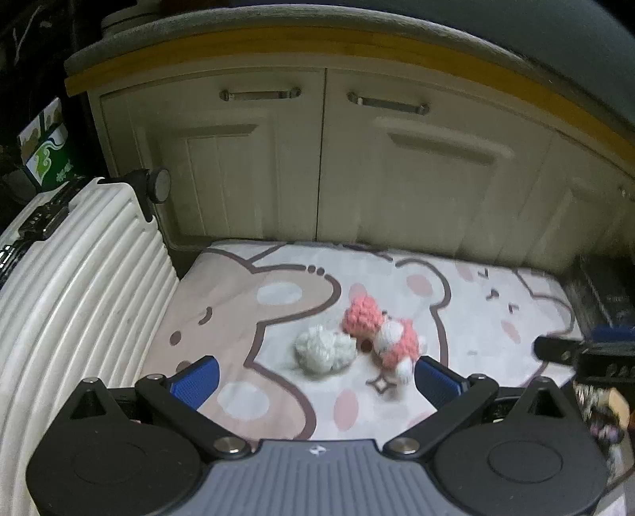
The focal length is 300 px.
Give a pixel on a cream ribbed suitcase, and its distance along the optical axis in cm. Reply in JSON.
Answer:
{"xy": [68, 286], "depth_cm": 20.5}

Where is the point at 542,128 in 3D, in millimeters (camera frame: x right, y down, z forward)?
(286, -208, 259)

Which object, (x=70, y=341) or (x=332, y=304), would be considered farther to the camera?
(x=332, y=304)

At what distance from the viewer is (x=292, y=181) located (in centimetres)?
37.9

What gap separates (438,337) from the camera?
0.36 m

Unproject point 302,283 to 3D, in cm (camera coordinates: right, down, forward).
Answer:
(-2.4, -0.7, 40.0)

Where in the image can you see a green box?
(48, 155)

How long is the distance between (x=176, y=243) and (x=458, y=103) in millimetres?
459

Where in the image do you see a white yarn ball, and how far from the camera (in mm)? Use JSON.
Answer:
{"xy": [324, 350], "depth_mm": 293}

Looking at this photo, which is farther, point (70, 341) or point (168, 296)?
point (168, 296)

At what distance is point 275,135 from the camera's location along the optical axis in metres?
0.33

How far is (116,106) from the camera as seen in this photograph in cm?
25.8

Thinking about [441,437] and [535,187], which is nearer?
[441,437]

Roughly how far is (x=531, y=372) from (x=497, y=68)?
393 millimetres

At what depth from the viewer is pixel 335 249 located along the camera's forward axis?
1.481 feet

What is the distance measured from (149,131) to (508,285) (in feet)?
1.96

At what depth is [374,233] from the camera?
0.45 meters

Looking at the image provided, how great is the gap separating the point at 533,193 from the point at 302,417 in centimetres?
42.7

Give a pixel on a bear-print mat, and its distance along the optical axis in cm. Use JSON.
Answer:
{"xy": [246, 310], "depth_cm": 36.0}

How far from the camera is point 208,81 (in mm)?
260

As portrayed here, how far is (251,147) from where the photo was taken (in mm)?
336
